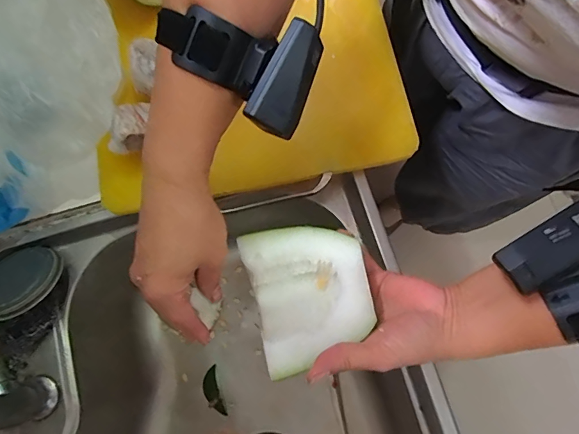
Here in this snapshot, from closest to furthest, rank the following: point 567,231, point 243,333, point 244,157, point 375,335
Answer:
point 567,231 < point 375,335 < point 244,157 < point 243,333

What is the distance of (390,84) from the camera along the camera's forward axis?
0.43 meters

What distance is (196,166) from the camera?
270 mm

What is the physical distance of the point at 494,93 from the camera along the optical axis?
0.41 m

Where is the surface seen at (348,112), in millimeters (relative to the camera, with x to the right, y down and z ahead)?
(63, -111, 435)

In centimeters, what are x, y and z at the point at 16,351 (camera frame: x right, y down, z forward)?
(-26.9, 13.2, 40.3)

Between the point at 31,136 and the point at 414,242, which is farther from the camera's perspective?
the point at 414,242

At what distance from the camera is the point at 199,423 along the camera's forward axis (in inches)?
22.07

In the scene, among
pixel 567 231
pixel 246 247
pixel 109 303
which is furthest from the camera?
pixel 109 303

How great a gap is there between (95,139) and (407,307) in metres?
0.31

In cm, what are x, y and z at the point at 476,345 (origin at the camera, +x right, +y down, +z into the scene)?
(13.6, 9.3, 29.7)

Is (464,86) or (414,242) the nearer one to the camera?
(464,86)

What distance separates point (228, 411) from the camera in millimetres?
550

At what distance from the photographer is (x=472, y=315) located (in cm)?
30.1

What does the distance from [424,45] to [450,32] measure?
0.04 meters

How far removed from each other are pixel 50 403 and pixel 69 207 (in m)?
0.20

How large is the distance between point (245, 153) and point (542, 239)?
0.27 metres

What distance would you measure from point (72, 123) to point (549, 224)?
373 millimetres

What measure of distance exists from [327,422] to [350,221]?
0.950ft

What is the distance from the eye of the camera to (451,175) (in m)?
0.66

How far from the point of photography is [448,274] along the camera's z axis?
127.0 centimetres

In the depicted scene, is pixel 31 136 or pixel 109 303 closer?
pixel 31 136

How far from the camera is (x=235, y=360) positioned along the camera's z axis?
566 mm
